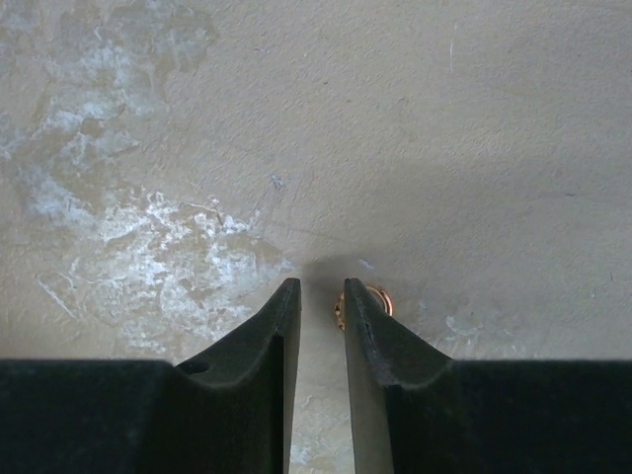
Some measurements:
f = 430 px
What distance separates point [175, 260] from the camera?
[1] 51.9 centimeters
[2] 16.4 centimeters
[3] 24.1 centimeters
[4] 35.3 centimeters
2
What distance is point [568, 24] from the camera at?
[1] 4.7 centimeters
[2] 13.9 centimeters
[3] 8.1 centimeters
2
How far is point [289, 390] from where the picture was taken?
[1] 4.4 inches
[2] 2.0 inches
1
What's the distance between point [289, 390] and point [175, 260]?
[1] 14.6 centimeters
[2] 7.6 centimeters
2
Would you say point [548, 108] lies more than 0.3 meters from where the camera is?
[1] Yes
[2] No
2
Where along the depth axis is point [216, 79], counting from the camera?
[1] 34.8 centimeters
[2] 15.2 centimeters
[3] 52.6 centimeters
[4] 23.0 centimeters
2
